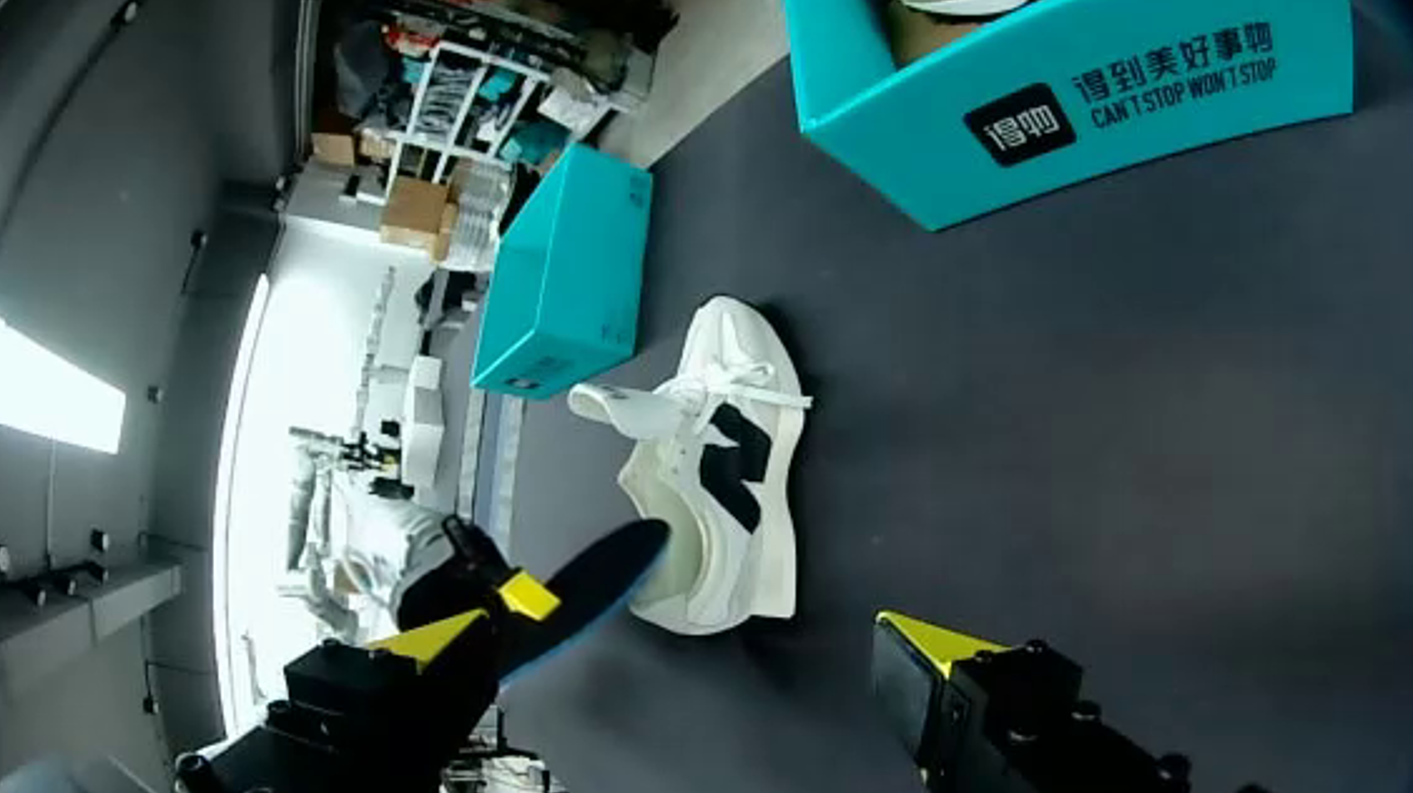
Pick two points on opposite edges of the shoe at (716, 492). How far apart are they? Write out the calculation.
Physical size ≈ 20.9 cm
Edges: (679, 367), (753, 614)
Size in the image = √((753 − 679)² + (614 − 367)²) = 258 px
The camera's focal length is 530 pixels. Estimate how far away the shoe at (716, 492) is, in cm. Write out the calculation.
Distance from the camera = focal length × physical size ÷ size in the image = 530 × 20.9 ÷ 258 = 42.9 cm
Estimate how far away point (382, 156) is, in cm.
373.6
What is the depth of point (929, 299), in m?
0.335
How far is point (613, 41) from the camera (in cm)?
276.1
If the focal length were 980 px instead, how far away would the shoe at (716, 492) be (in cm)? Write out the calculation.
Distance from the camera = focal length × physical size ÷ size in the image = 980 × 20.9 ÷ 258 = 79.4 cm
